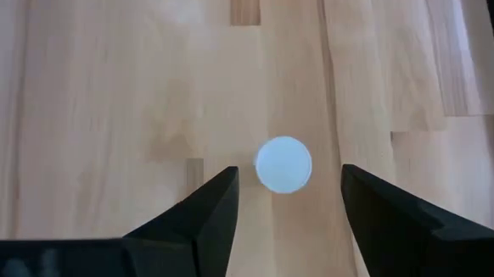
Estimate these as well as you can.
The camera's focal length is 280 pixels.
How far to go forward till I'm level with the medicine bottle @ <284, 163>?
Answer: 2.0 cm along the approach axis.
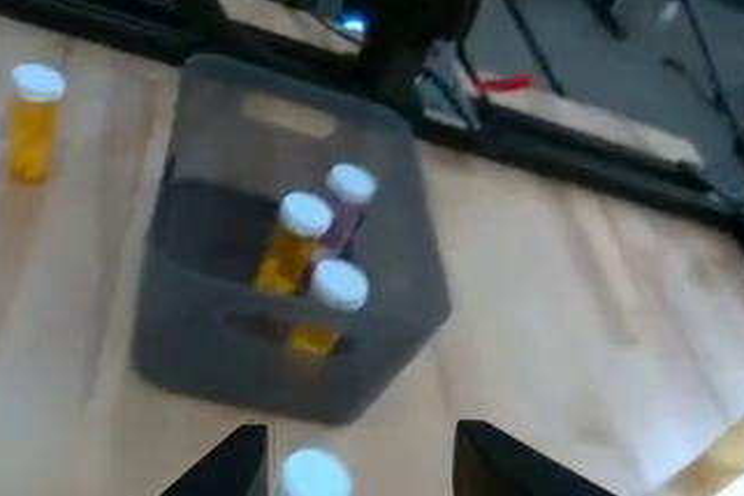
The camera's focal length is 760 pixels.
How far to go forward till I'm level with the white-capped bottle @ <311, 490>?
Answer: 13.7 cm along the approach axis.
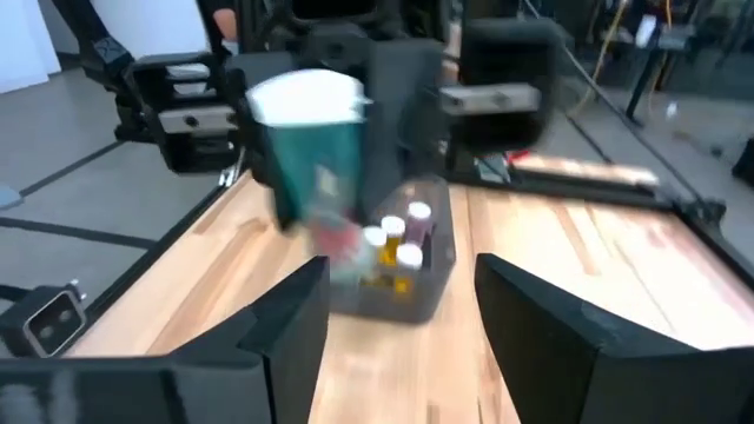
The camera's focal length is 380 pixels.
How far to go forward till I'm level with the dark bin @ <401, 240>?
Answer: 29.3 cm along the approach axis.
